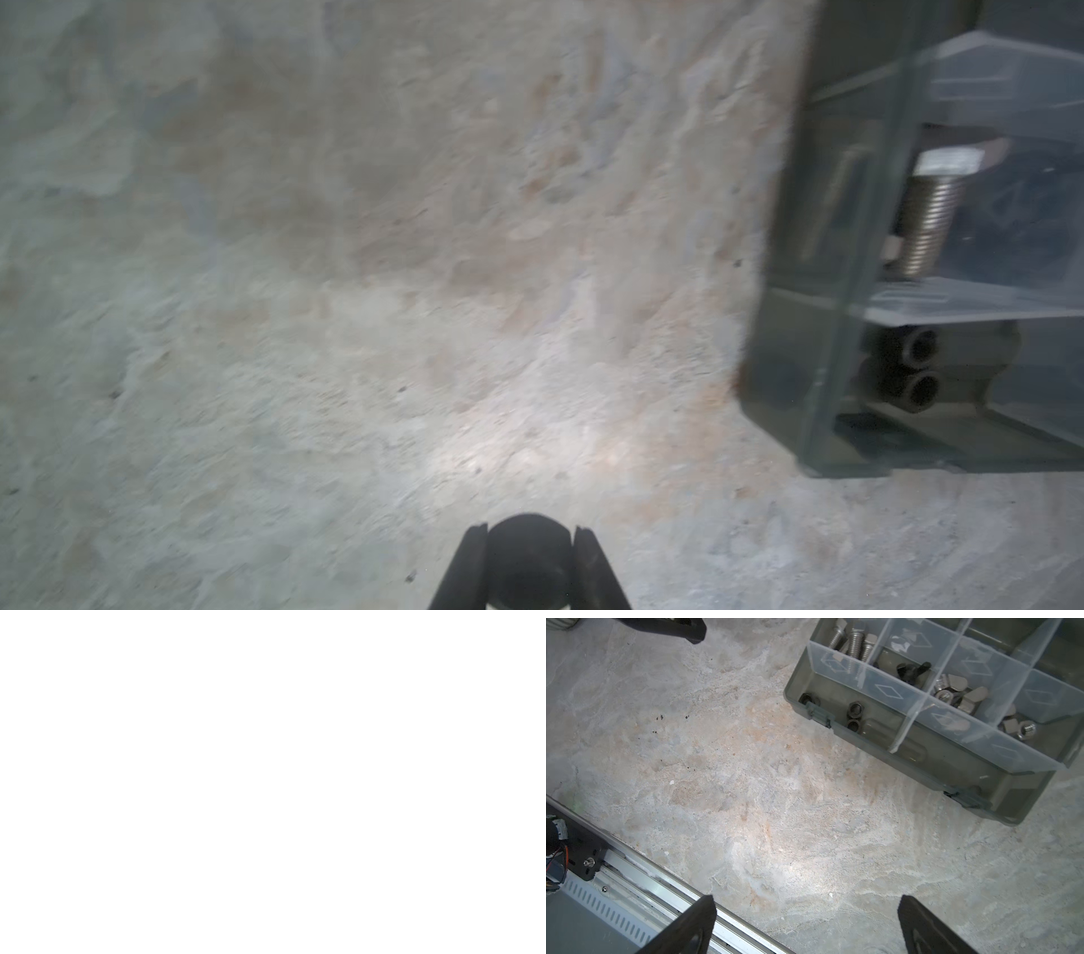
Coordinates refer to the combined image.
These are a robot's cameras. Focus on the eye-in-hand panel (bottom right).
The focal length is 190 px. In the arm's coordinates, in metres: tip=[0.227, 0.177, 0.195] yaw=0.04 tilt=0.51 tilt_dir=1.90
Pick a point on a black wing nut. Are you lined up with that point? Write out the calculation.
Black wing nut: at (912, 670)
Spot straight below the gripper: (824, 838)
Offset right in the image ≈ 0.119 m
Offset up in the image ≈ 0.210 m
Image right, in the arm's axes = (cos(yaw), sin(yaw)) = (cos(0.04), sin(0.04)) = (0.999, 0.040)
Image up, in the arm's axes = (-sin(yaw), cos(yaw)) = (-0.040, 0.999)
Move = offset right × image right + offset up × image up = 0.119 × (0.999, 0.040) + 0.210 × (-0.040, 0.999) = (0.110, 0.215) m
Goal = tip + move = (0.227, 0.177) + (0.110, 0.215) = (0.337, 0.392) m
Distance to move = √(0.110² + 0.215²) = 0.242 m
Lined up (within 0.02 m)? 0.242 ≥ 0.02, so no
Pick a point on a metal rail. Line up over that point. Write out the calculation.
Metal rail: at (647, 868)
Spot straight below the gripper: (824, 838)
Offset right in the image ≈ -0.298 m
Offset up in the image ≈ -0.051 m
Image right, in the arm's axes = (cos(yaw), sin(yaw)) = (cos(0.04), sin(0.04)) = (0.999, 0.040)
Image up, in the arm's axes = (-sin(yaw), cos(yaw)) = (-0.040, 0.999)
Move = offset right × image right + offset up × image up = -0.298 × (0.999, 0.040) + (-0.051) × (-0.040, 0.999) = (-0.296, -0.063) m
Goal = tip + move = (0.227, 0.177) + (-0.296, -0.063) = (-0.069, 0.114) m
Distance to move = √((-0.296)² + (-0.063)²) = 0.303 m
Already lined up (within 0.02 m)? 0.303 ≥ 0.02, so no
